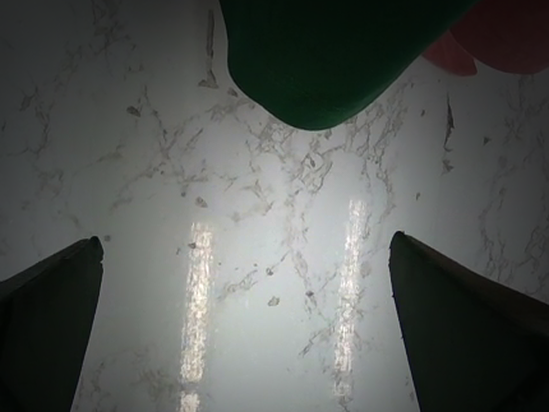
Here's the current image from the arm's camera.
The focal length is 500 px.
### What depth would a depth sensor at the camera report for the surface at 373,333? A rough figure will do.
0.47 m.

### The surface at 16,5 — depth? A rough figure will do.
0.32 m.

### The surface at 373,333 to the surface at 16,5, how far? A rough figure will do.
0.39 m.

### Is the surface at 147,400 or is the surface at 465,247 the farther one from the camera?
The surface at 465,247.

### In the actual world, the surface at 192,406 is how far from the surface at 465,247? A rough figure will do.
0.30 m.

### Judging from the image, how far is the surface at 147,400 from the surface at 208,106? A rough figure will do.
0.23 m.

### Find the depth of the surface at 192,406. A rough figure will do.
0.40 m.

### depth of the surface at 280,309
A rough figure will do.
0.42 m.

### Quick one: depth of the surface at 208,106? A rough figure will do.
0.38 m.

